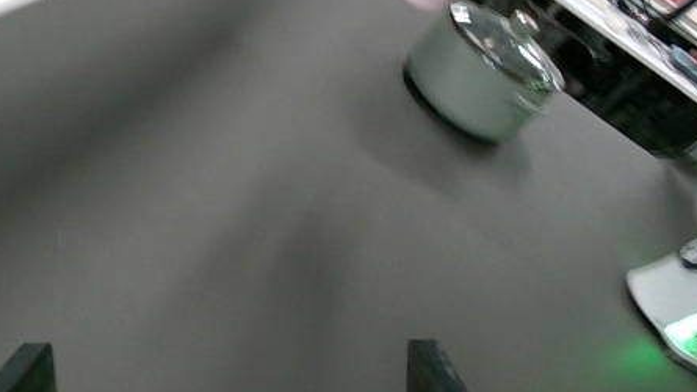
<question>In this image, is the pot near x=476, y=66 narrower than 40 cm?</question>
<answer>yes</answer>
<question>Compute the depth of the pot near x=476, y=66 in camera coordinates. Use centimetres.</question>
<answer>approximately 96.9 cm</answer>
